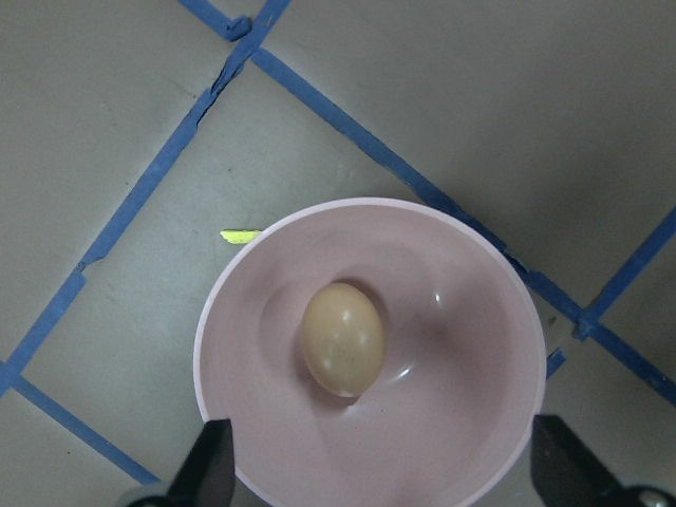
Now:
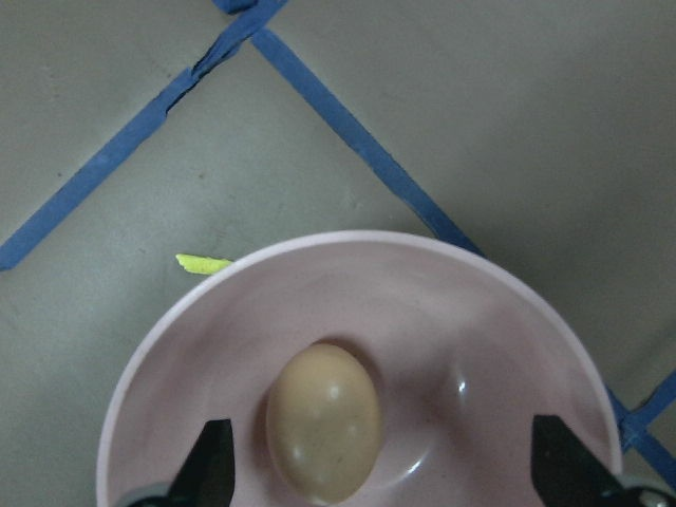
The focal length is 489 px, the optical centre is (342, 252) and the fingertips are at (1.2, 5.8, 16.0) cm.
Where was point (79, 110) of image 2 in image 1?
[133, 133]
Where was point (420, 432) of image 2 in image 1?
[415, 340]
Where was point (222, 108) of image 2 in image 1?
[237, 115]
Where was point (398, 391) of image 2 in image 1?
[397, 312]
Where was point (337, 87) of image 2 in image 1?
[322, 85]
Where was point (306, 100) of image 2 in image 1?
[300, 100]
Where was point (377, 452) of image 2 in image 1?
[384, 357]
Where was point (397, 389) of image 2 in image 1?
[396, 310]
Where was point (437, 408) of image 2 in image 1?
[426, 321]
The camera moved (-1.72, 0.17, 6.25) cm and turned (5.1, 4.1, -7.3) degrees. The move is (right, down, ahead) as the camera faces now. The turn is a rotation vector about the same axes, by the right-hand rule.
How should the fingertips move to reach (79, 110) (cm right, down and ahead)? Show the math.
In image 1: (133, 133)
Lens distortion: small
Without the rotation = (133, 133) rotated by (-5.1, -4.1, 7.3) degrees = (110, 147)
Parallax in y = 147 - 110 = 37 px
Pixels from centre = 147 - 252 = -105 px
Depth = (focal length * move down - pixels from centre * move ahead) / parallax = (489 * 0.17 - (-105) * 6.25) / 37 = (83.13 - (-656.25)) / 37 = 739.38 / 37 = 20.0 cm
Right of the camera = (x - centre x) * depth / focal length = (79 - 342) * 20.0 / 489 = -10.8 cm
Down from the camera = (y - centre y) * depth / focal length = (110 - 252) * 20.0 / 489 = -5.8 cm
Offset = (right, down, depth) - fingertips = (-10.8, -5.8, 20.0) - (1.2, 5.8, 16.0) = (-12.0, -11.6, 4.0) cm
Would closing now pinch that exact spot? no
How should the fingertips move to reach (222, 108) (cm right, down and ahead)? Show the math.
In image 1: (237, 115)
Lens distortion: small
Without the rotation = (237, 115) rotated by (-5.1, -4.1, 7.3) degrees = (218, 145)
Parallax in y = 145 - 108 = 37 px
Pixels from centre = 145 - 252 = -107 px
Depth = (focal length * move down - pixels from centre * move ahead) / parallax = (489 * 0.17 - (-107) * 6.25) / 37 = (83.13 - (-668.75)) / 37 = 751.88 / 37 = 20.3 cm
Right of the camera = (x - centre x) * depth / focal length = (222 - 342) * 20.3 / 489 = -5.0 cm
Down from the camera = (y - centre y) * depth / focal length = (108 - 252) * 20.3 / 489 = -6.0 cm
Offset = (right, down, depth) - fingertips = (-5.0, -6.0, 20.3) - (1.2, 5.8, 16.0) = (-6.2, -11.8, 4.3) cm
Would closing now pinch that exact spot? no
